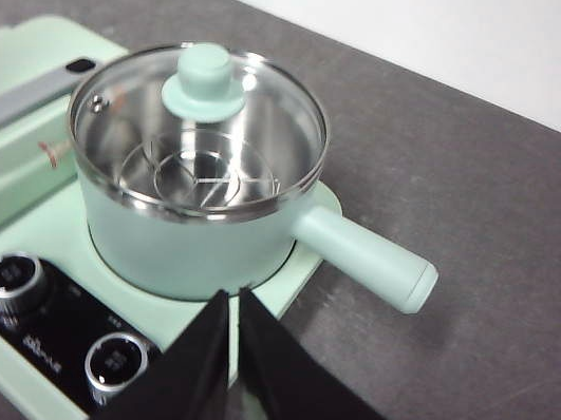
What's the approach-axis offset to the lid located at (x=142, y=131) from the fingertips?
207 mm.
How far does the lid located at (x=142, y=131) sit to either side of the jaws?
60 mm to the left.
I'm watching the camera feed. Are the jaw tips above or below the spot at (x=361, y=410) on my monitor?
Above.
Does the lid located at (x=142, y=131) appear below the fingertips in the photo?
No.
